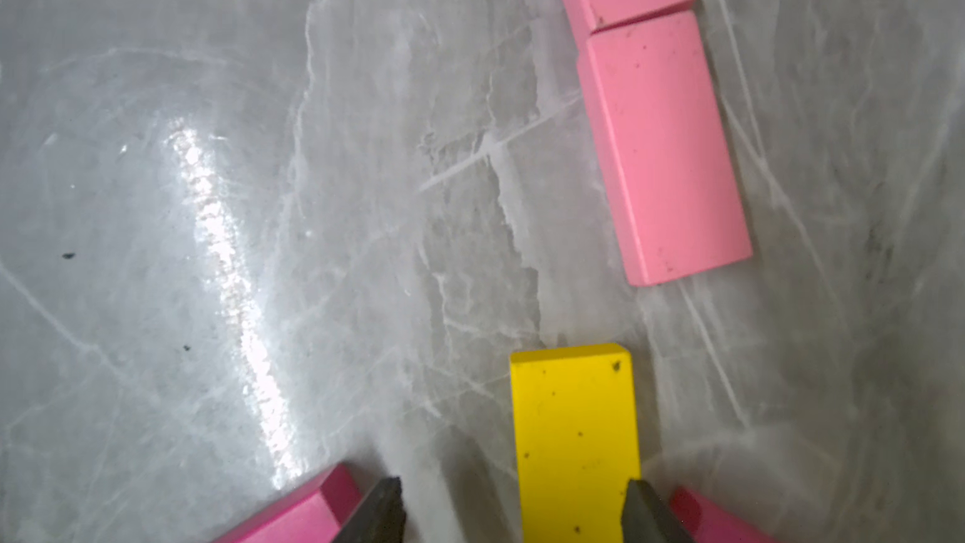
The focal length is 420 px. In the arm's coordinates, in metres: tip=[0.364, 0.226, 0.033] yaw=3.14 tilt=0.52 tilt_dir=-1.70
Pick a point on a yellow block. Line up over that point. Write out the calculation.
Yellow block: at (574, 443)
Going straight down, the gripper lands at: (513, 489)
Offset right in the picture ~ 0.014 m
Offset up in the picture ~ 0.011 m
Picture right, in the arm's axes = (cos(yaw), sin(yaw)) = (cos(3.14), sin(3.14)) = (-1.000, 0.002)
Picture up, in the arm's axes = (-sin(yaw), cos(yaw)) = (-0.002, -1.000)
Move = offset right * picture right + offset up * picture up = 0.014 * (-1.000, 0.002) + 0.011 * (-0.002, -1.000) = (-0.014, -0.011) m
Target = tip + move = (0.364, 0.226) + (-0.014, -0.011) = (0.350, 0.215) m
Length of the move = sqrt((-0.014)**2 + (-0.011)**2) = 0.018 m
Already lined up (within 0.02 m)? 0.018 < 0.02, so yes
